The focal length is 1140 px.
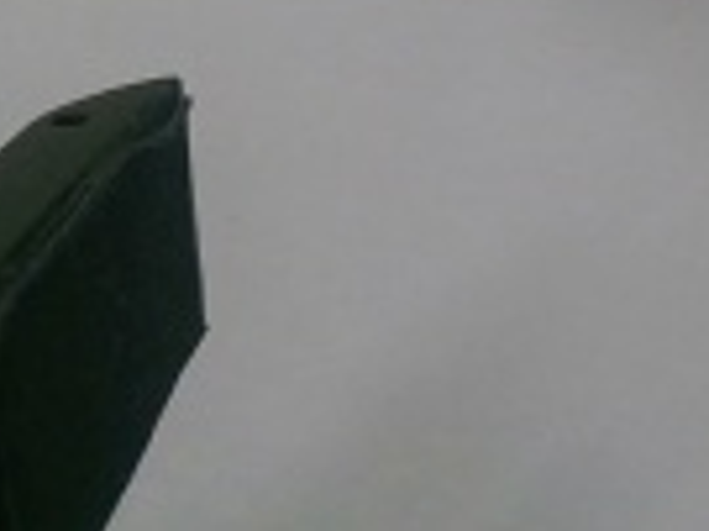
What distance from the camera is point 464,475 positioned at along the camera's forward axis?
189 millimetres

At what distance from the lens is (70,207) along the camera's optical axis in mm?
82

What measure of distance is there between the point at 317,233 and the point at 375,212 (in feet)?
0.04

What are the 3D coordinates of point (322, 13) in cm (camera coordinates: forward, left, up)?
(24.8, 0.6, 5.5)

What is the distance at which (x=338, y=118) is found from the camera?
231 mm

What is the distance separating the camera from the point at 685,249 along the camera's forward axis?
0.22 metres

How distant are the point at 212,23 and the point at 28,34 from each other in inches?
1.42

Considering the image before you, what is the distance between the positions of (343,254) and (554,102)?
0.06 metres

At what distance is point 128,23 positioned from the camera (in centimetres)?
24.2

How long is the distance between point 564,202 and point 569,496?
0.06 metres

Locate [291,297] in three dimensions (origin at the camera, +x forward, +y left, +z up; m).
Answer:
(0.207, 0.010, -0.005)

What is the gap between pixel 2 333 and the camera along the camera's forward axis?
0.07 metres

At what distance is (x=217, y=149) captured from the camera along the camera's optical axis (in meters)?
0.23

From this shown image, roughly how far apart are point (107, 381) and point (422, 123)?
153 millimetres

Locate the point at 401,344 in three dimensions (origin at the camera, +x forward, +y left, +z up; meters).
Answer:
(0.203, -0.009, -0.013)

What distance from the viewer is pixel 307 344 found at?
0.662 ft

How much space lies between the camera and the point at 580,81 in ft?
0.79
